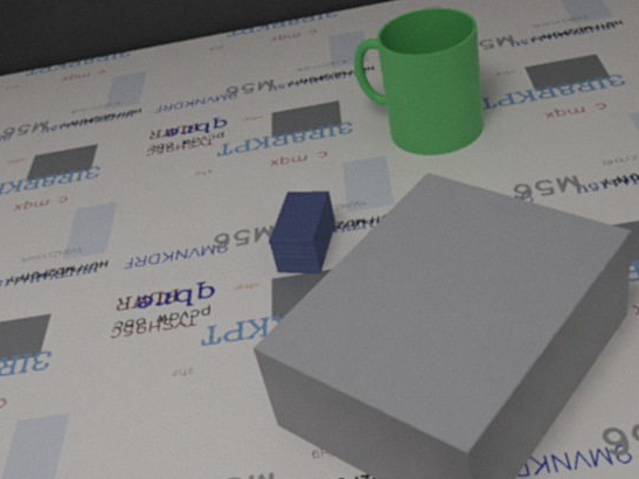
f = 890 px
The direct distance between the box seen at (303, 233) and the mug seen at (428, 83) works out to 186 mm.
The distance between the lens and pixel (583, 233) is 610 mm.
The box seen at (303, 233) lies at roughly 734 mm from the camera.
